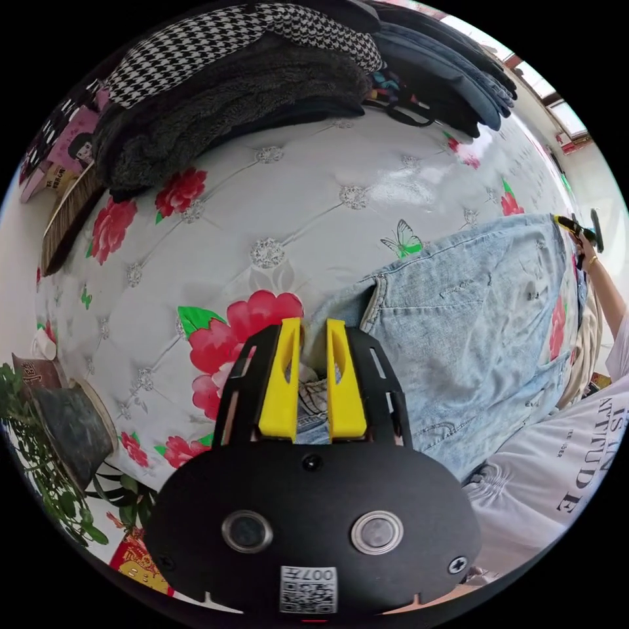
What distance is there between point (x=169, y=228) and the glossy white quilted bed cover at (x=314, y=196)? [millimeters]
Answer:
roughly 198mm
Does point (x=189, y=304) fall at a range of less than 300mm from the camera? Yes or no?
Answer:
Yes
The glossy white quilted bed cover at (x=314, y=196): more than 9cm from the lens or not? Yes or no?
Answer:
Yes
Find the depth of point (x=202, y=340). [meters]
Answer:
About 0.195m.
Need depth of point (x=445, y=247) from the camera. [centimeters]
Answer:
Point (x=445, y=247) sits about 21.5cm away.
